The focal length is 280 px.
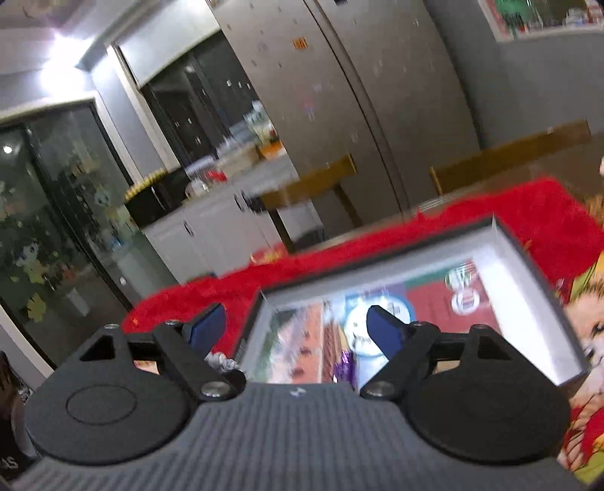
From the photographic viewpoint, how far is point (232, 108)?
6.567 ft

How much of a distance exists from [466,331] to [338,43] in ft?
4.13

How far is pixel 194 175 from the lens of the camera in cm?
207.8

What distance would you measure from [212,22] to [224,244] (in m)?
1.75

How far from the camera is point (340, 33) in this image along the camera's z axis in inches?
39.38

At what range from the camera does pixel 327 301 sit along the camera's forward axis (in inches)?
13.75

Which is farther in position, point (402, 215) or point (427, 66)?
point (427, 66)

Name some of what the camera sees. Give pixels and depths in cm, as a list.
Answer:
- printed sheet [427,302]: 26.9 cm
- purple cylinder [345,365]: 24.8 cm

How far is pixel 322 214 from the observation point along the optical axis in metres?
1.44

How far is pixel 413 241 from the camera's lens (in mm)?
316

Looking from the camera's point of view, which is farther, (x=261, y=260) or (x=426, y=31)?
(x=261, y=260)

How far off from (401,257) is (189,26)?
2.36 metres

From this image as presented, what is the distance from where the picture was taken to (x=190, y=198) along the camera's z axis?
6.366 feet

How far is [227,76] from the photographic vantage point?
187.5 centimetres

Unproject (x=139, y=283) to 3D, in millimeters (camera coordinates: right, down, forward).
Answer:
(-1315, 357, 2041)

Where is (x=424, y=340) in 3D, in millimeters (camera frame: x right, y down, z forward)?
(39, 31, 77)

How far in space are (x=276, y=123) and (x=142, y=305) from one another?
973mm

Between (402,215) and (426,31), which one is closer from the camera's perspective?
(402,215)
